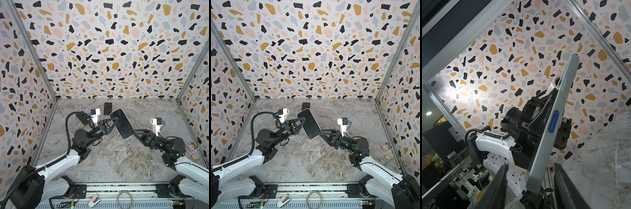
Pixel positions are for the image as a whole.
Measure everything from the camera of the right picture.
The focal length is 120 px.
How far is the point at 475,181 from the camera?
1.264 meters

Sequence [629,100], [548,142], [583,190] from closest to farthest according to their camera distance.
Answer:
1. [548,142]
2. [583,190]
3. [629,100]

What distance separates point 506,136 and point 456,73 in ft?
2.171

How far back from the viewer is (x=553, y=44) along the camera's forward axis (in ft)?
2.479

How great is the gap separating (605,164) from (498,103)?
643 millimetres

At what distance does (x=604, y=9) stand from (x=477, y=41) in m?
0.774

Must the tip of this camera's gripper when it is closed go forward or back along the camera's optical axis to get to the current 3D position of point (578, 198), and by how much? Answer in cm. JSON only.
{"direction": "back", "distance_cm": 3.4}

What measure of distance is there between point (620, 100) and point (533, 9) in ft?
2.570

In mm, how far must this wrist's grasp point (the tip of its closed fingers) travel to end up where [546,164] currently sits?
14

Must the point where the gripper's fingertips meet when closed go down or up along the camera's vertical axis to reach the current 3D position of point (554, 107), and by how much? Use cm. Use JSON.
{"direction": "up", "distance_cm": 4.6}

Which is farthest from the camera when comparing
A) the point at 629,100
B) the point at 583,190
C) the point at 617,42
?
the point at 629,100

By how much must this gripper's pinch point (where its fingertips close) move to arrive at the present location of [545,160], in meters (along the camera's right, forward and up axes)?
(0.013, 0.001, 0.007)

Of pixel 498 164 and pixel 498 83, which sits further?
pixel 498 83

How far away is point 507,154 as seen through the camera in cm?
36.3

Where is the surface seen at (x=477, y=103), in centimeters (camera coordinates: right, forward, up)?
(-32.9, 79.9, 0.7)

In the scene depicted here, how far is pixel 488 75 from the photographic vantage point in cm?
80.0

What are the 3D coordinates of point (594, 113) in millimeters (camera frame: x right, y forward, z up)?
(438, 733, -54)

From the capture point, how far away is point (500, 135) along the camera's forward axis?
41.1cm

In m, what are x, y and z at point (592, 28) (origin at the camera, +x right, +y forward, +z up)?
(0.403, 0.695, 0.435)

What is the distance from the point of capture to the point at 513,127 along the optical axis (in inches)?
11.90

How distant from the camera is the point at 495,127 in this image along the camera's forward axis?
79.1 cm

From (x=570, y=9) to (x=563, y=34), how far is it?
0.483 ft

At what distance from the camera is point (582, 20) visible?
714mm

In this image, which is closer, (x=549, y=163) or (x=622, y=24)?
(x=622, y=24)

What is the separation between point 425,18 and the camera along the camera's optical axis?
5.339 feet

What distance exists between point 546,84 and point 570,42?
0.952 ft

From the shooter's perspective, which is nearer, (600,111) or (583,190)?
(583,190)
